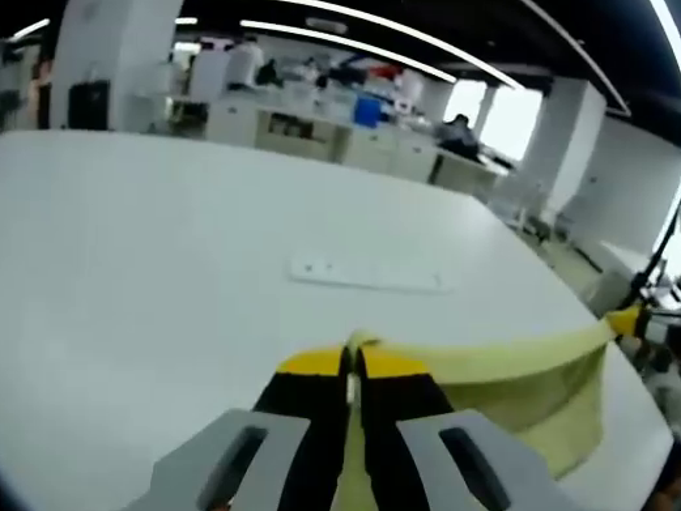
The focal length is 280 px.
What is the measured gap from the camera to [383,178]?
941 millimetres

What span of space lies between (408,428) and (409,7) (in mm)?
4928

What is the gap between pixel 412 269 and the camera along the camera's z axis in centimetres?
50.1

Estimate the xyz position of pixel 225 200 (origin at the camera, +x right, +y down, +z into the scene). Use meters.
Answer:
(-0.247, -0.113, 0.551)

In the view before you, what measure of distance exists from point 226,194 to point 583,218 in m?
4.807

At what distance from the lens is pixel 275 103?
1989 millimetres

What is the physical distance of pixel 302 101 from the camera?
75.83 inches

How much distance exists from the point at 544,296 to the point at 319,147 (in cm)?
445.5

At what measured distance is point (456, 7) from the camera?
2.450m

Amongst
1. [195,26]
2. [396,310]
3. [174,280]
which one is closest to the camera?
[174,280]

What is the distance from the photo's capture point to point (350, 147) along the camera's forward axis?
2095 millimetres

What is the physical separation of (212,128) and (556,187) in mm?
4229

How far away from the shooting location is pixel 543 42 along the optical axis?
2177 mm

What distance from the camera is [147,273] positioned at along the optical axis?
313 mm

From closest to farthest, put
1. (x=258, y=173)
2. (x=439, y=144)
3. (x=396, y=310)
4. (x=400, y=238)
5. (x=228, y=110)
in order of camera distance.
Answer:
(x=396, y=310) < (x=400, y=238) < (x=258, y=173) < (x=228, y=110) < (x=439, y=144)

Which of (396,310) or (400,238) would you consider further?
(400,238)

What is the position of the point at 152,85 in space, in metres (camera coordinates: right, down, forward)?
(-1.627, -1.381, 1.618)

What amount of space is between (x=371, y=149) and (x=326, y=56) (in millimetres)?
4573

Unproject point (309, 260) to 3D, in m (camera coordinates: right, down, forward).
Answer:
(-0.050, 0.009, 0.446)

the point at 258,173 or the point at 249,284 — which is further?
the point at 258,173

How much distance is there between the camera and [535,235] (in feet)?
9.797

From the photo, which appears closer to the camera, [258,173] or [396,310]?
[396,310]

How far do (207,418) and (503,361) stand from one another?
23.9cm
